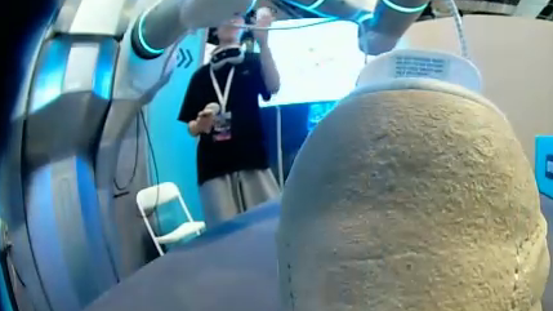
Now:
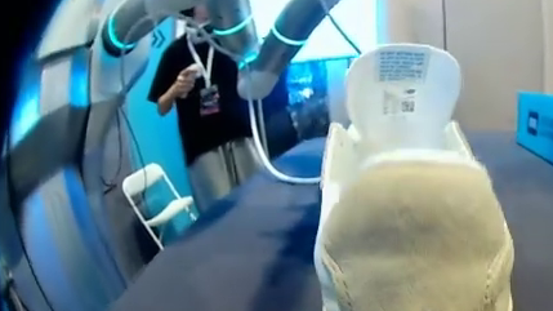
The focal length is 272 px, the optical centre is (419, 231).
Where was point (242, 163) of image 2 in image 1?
[252, 195]
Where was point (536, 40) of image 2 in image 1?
[552, 87]
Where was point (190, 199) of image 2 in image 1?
[201, 224]
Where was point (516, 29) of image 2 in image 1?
[533, 76]
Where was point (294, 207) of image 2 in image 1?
hidden
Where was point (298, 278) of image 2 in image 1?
hidden
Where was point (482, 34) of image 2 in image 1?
[500, 81]
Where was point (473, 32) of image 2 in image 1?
[491, 80]
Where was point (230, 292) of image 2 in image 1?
[216, 309]
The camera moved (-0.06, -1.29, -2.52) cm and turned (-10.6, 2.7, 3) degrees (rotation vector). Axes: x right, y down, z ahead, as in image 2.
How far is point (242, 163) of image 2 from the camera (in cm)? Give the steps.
Match in image 1: (252, 195)
Lens distortion: too large to triangulate
Depth by eye: about 104.9 cm
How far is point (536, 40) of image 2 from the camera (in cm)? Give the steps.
Match in image 1: (552, 87)
Lens distortion: too large to triangulate
Depth by eye: about 134.9 cm
